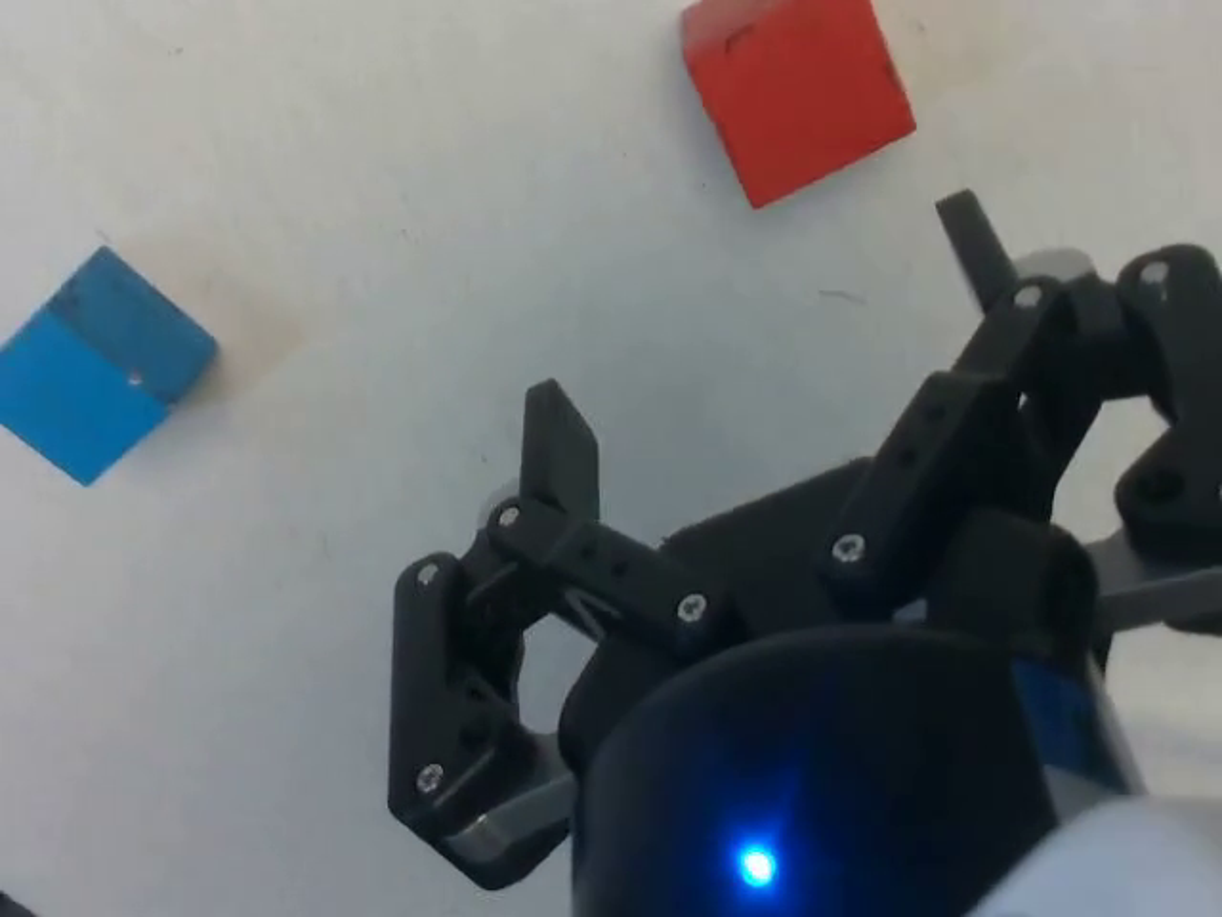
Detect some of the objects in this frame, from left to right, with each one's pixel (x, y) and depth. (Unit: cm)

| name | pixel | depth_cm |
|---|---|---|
| blue cube | [107, 358] | 37.4 |
| red cube | [795, 92] | 31.6 |

